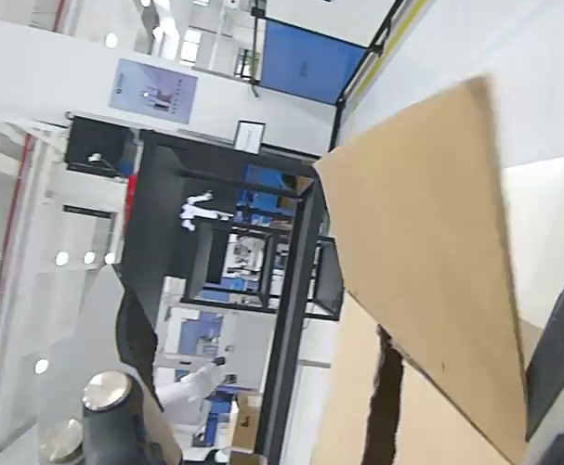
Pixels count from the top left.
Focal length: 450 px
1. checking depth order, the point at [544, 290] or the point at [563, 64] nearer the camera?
The point at [544, 290]
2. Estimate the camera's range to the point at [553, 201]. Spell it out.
Thirty-eight centimetres
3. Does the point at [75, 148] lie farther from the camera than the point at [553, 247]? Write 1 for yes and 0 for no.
1
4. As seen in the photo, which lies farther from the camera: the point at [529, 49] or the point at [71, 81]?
The point at [71, 81]
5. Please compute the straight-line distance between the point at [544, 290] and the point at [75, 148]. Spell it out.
Three hundred seventy-three centimetres
